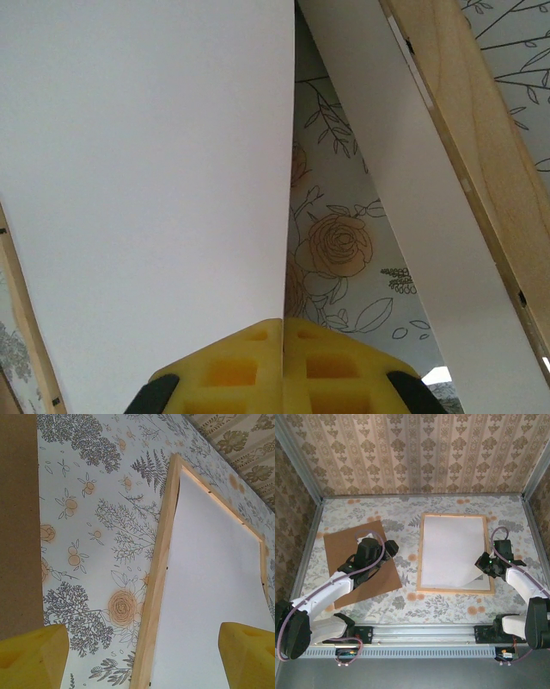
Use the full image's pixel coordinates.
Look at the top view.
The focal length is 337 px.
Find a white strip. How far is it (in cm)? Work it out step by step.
Position in the image: (404, 241)
Edge pixels: (389, 221), (462, 191)
Span in the image = √((462 − 389)² + (221 − 191)²) = 79 px
True span ≈ 2.6 cm
Depth = focal length × true span / span in the image = 337 × 2.6 / 79 = 11.1 cm
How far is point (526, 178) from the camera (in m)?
0.101
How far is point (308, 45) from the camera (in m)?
0.132
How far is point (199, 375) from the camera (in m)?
0.063
